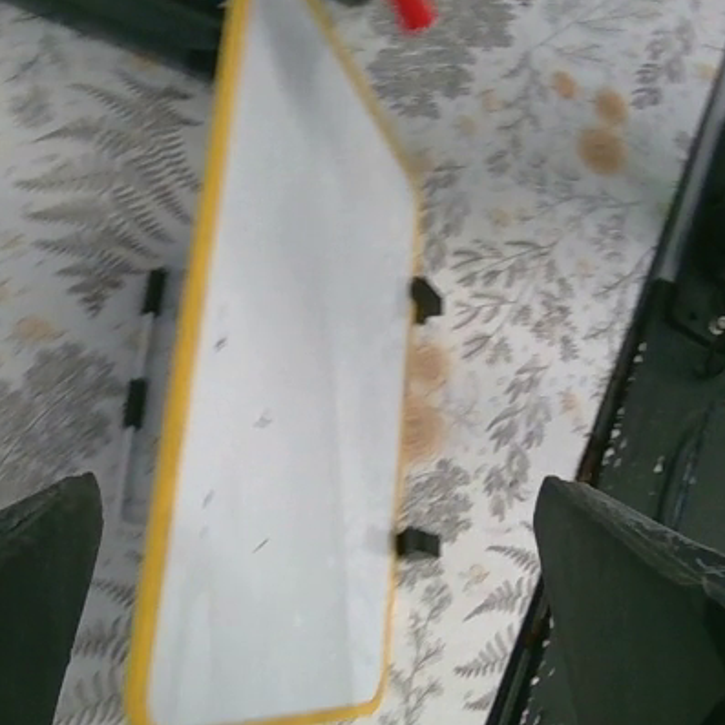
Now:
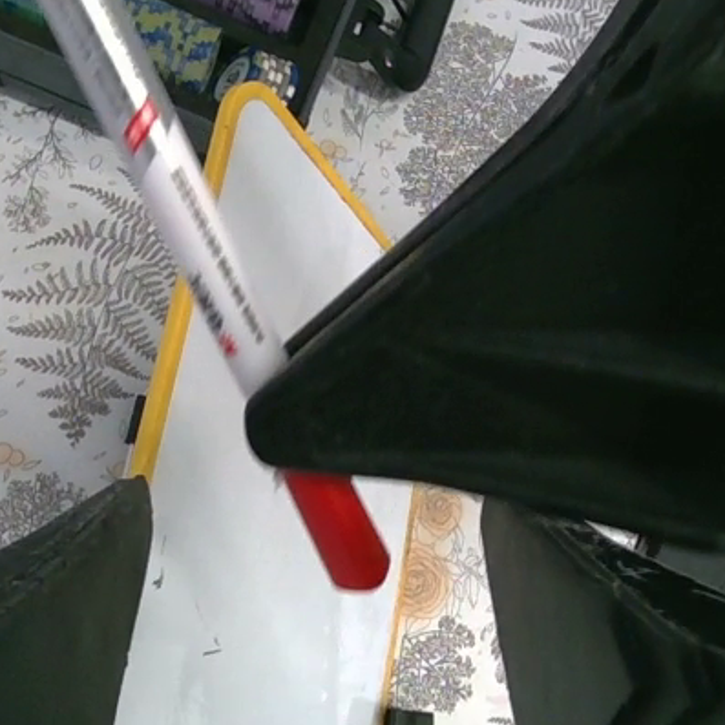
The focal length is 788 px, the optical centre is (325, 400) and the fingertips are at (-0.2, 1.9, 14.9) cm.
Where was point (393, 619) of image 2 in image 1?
[397, 467]
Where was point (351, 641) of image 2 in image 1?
[356, 487]
